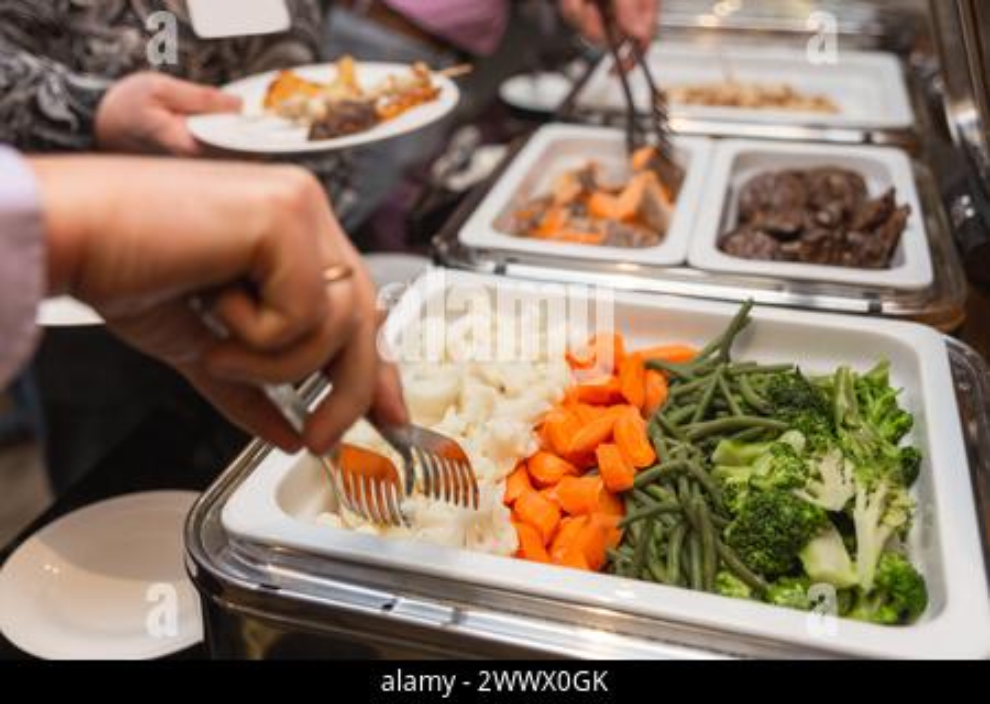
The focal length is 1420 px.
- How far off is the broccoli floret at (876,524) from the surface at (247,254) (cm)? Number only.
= 50.6
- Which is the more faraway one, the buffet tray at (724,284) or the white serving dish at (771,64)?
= white serving dish
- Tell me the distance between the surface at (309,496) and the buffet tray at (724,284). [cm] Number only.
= 45.6
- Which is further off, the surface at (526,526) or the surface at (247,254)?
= surface at (526,526)
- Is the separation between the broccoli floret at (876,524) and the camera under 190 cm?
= Yes
